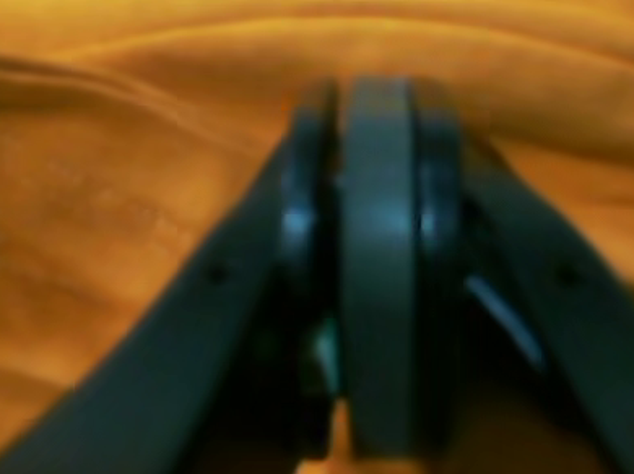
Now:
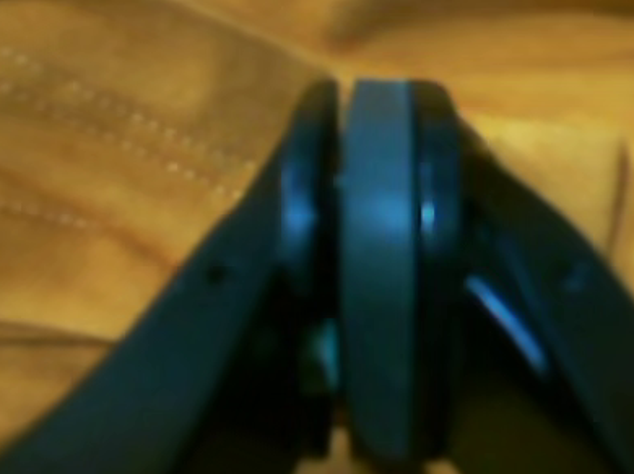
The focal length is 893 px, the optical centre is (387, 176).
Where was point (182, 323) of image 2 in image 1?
on the gripper
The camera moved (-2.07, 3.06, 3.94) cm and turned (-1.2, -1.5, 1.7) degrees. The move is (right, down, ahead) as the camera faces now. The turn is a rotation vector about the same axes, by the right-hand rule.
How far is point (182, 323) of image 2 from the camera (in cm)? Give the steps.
Match in image 1: it moves with the camera, so can't triangulate
Estimated depth ≈ 7.7 cm
